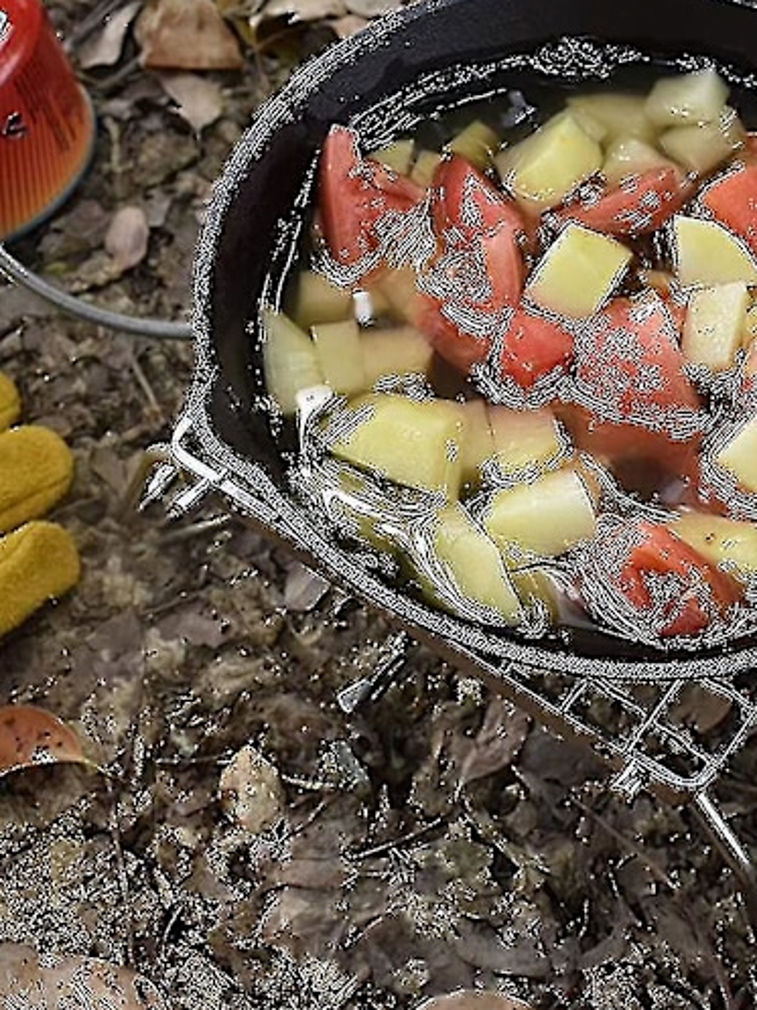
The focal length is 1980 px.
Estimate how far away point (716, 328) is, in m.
0.62
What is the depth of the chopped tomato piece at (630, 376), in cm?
61.9
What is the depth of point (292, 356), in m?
0.62
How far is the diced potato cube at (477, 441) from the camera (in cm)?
61.4
